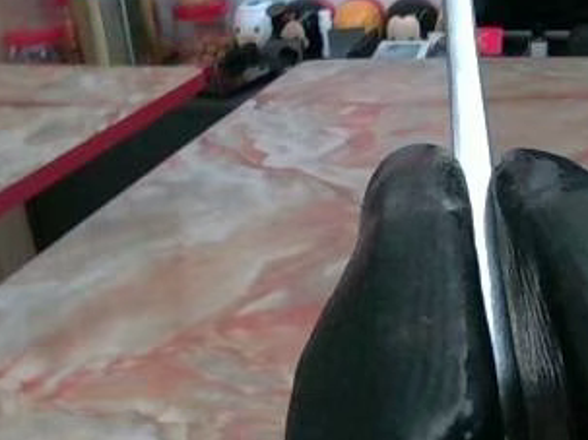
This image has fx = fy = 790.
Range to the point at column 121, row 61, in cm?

142.8cm

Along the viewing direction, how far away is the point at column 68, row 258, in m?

0.509m

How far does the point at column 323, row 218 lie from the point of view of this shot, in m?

0.515m

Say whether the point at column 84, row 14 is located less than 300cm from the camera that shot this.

yes

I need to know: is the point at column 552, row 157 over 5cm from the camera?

yes

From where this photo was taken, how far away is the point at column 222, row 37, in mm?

1531mm

